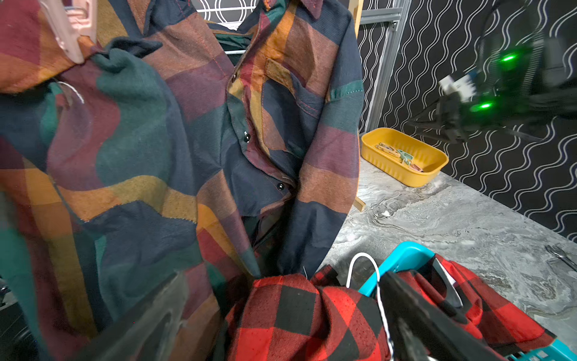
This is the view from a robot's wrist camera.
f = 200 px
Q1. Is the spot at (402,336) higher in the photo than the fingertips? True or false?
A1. False.

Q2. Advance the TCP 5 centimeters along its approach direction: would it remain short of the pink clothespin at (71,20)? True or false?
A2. true

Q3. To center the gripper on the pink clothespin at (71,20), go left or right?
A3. Hmm, left.

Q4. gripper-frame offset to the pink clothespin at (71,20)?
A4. Move 13.0 centimeters to the left, 10.9 centimeters up and 8.6 centimeters forward.

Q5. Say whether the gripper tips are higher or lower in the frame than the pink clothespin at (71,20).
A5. The gripper tips are lower in the frame.

